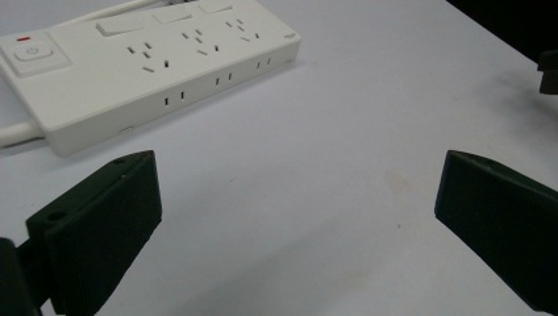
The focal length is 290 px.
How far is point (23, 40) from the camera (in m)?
0.18
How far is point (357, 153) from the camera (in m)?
0.23
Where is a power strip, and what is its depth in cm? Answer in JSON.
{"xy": [141, 62], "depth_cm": 19.6}
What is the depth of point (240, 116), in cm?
22.4
